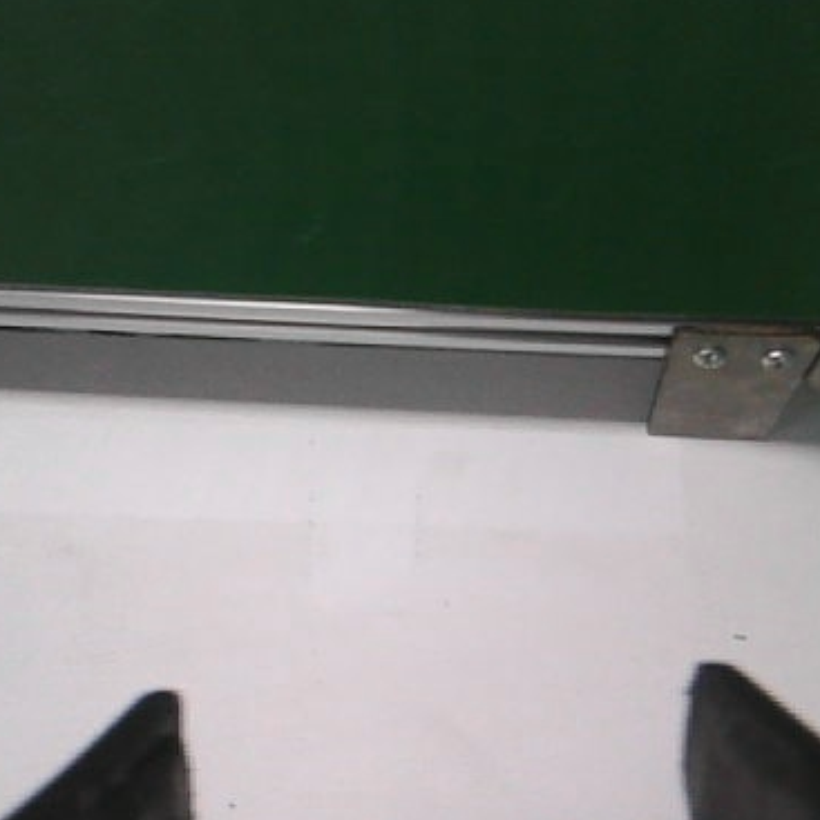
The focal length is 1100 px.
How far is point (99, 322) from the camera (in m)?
0.281
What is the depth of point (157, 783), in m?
0.102
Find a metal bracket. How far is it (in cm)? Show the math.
Pixel: (729, 385)
Edges: (662, 377), (800, 385)
Apparent span = sqrt((800 - 662)**2 + (385 - 377)**2) = 138 px
Real span ~ 3.5 cm
Distance from the camera = focal length * real span / apparent span = 1100 * 3.5 / 138 = 27.9 cm
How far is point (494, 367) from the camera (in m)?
0.329
